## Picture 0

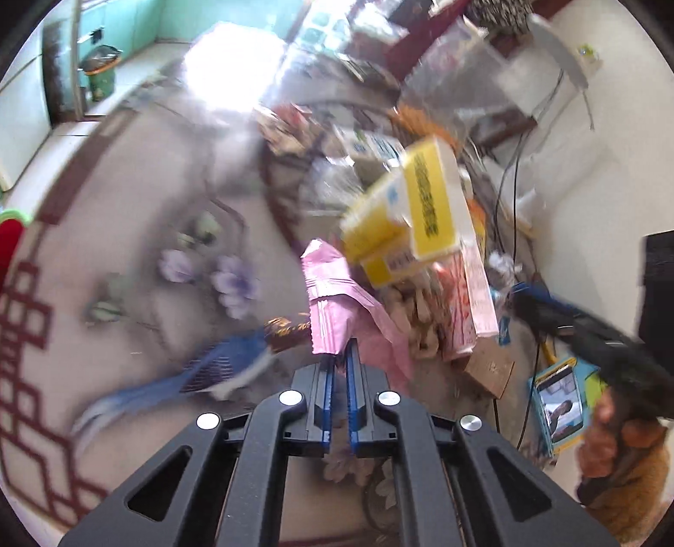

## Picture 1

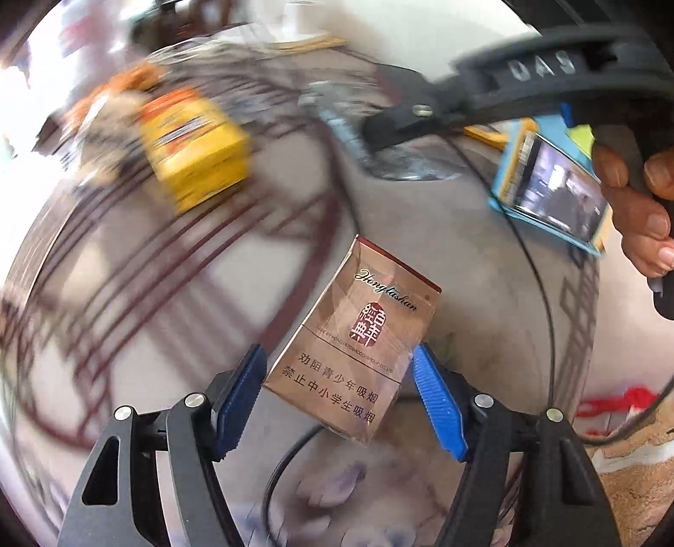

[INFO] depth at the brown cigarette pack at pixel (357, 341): 4.7 inches
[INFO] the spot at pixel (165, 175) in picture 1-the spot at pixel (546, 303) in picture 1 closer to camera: the spot at pixel (165, 175) in picture 1
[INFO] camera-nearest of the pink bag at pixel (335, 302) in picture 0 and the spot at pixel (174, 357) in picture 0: the pink bag at pixel (335, 302) in picture 0
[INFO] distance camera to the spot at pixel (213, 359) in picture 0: 6.5 inches
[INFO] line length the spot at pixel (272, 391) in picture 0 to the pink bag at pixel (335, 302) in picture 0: 4.1 inches
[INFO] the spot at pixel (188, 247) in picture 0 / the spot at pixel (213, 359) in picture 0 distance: 3.5 inches
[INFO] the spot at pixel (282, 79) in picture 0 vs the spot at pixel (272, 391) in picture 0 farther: the spot at pixel (282, 79) in picture 0
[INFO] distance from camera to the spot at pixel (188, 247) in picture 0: 7.3 inches
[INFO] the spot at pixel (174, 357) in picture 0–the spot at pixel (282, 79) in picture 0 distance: 16.8 inches
